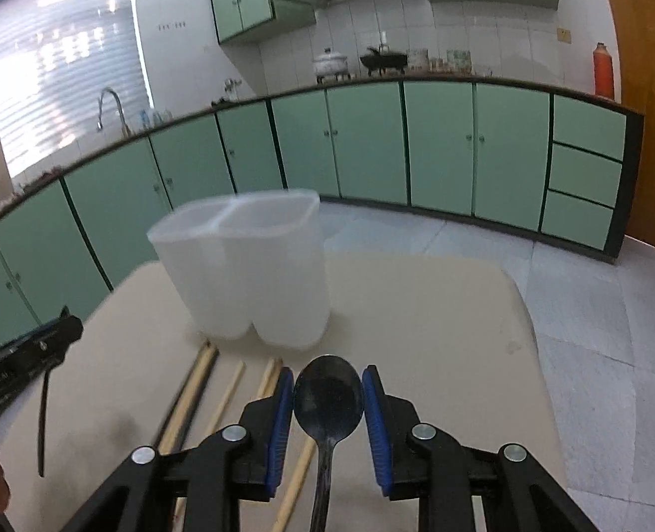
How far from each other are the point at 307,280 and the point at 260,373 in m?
0.095

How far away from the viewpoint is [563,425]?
54.3 cm

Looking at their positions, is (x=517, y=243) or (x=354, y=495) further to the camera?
(x=517, y=243)

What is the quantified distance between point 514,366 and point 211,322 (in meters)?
0.282

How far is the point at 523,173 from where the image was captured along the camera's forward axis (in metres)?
1.175

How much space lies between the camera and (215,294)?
0.261 m

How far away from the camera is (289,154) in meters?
2.001

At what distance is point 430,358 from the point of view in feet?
0.779

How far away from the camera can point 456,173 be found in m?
1.404

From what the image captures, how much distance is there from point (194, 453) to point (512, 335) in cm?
27.2

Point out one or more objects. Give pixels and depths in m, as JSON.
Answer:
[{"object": "chopsticks", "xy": [200, 390], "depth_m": 0.239}]

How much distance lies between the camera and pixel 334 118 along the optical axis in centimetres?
165.4

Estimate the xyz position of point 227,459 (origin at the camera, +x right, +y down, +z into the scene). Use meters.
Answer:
(-0.025, 0.047, 0.061)

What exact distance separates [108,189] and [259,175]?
101.0 centimetres

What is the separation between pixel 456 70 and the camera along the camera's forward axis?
118.5cm

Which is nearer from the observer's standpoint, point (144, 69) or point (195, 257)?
point (195, 257)

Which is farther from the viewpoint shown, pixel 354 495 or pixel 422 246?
pixel 422 246

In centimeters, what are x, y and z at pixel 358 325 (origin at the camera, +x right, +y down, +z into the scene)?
(2.9, 5.6, 28.6)
